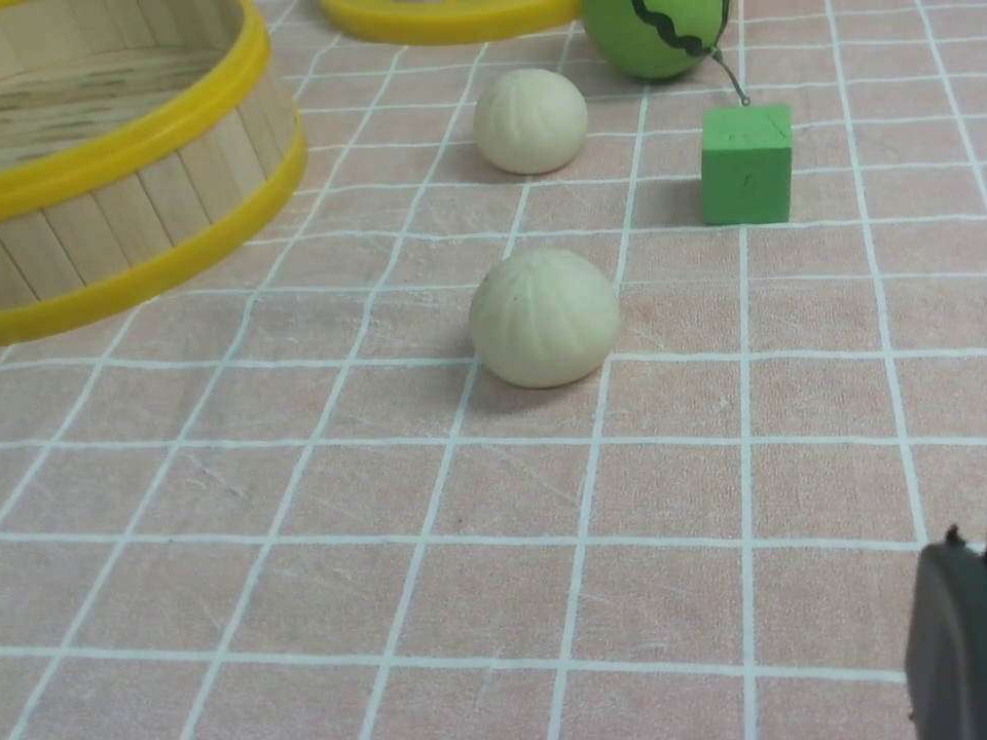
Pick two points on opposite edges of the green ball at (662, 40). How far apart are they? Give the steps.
Actual size ≈ 6.6 cm
Endpoints: (589, 40), (718, 40)
Size in the image = 718 - 589 = 129 px
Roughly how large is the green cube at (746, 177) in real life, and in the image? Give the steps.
Actual size ≈ 4.9 cm
Endpoints: (746, 106), (746, 223)
Size in the image = 223 - 106 = 117 px
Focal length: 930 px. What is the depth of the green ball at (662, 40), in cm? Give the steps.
Depth = focal length × actual size / size in the image = 930 × 6.6 / 129 = 47.6 cm
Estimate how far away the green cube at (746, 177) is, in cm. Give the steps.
Depth = focal length × actual size / size in the image = 930 × 4.9 / 117 = 38.9 cm
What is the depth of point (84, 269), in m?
0.384
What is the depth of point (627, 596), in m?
0.269
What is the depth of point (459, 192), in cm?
44.1
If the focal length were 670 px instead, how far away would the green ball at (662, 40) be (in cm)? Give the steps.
Depth = focal length × actual size / size in the image = 670 × 6.6 / 129 = 34.3 cm
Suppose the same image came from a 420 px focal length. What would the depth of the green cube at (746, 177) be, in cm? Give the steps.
Depth = focal length × actual size / size in the image = 420 × 4.9 / 117 = 17.6 cm
